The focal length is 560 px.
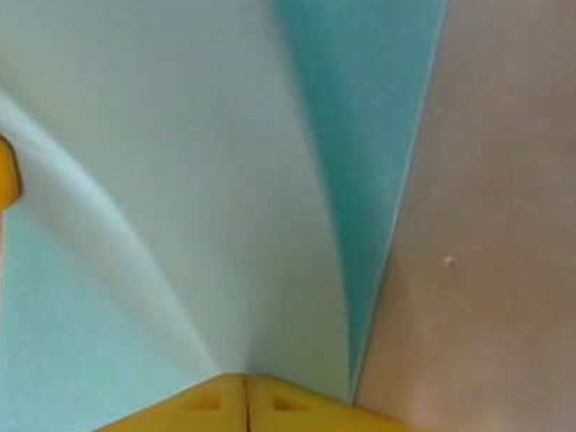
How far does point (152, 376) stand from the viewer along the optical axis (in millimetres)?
110

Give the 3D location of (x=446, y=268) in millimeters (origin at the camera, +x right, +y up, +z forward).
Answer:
(17, -6, 63)

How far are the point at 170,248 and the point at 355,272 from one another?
3.7cm

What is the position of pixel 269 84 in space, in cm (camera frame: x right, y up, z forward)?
(-0.2, 1.6, 6.9)

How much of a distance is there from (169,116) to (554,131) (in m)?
0.053

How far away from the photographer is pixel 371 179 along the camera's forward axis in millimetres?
65

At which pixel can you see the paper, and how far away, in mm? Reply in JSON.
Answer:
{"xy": [162, 88], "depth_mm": 82}

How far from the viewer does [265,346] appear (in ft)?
0.284

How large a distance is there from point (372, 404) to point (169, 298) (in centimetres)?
4.1

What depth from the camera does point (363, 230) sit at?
6.8 cm

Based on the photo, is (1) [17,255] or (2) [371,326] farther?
(1) [17,255]

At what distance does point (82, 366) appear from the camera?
0.422ft

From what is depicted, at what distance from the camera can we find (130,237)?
100mm

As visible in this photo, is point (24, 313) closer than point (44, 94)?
No

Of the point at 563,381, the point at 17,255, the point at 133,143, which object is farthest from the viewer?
the point at 17,255

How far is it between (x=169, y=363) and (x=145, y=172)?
3.7cm

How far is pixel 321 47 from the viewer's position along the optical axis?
6.3 cm

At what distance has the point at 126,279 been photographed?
0.105 m
